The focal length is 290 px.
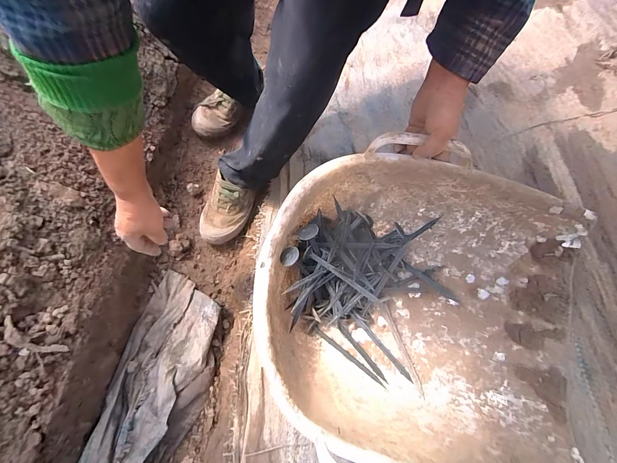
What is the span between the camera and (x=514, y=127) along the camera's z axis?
56.3cm

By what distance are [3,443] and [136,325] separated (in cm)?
22.3

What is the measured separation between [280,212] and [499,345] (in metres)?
0.355

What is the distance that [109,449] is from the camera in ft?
1.518

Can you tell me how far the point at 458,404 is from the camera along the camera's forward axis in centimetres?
41.1

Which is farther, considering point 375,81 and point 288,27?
point 375,81

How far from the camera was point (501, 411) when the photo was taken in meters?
0.389

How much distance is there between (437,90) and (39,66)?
0.401 metres

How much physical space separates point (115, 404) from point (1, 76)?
0.560 metres

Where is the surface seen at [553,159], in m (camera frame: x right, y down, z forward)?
(0.429, -0.126, 0.514)

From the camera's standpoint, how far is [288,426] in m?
0.460

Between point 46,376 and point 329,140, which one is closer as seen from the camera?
point 46,376

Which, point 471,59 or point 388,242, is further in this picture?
point 388,242

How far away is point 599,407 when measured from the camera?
36.9 centimetres

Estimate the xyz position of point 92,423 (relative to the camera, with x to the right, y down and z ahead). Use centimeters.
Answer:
(-36.2, 32.1, 49.0)

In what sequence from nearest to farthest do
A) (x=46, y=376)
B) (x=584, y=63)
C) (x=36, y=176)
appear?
(x=46, y=376) → (x=36, y=176) → (x=584, y=63)

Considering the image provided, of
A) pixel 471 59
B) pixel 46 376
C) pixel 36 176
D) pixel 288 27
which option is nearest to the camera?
pixel 471 59

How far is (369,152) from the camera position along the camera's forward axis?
1.371 ft

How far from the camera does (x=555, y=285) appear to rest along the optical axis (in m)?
0.392

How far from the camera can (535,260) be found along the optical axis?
410 mm

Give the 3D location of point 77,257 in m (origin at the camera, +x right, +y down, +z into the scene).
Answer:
(-0.374, 0.042, 0.474)

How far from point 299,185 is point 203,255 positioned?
1.270 ft

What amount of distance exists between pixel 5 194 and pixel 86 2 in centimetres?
36.6
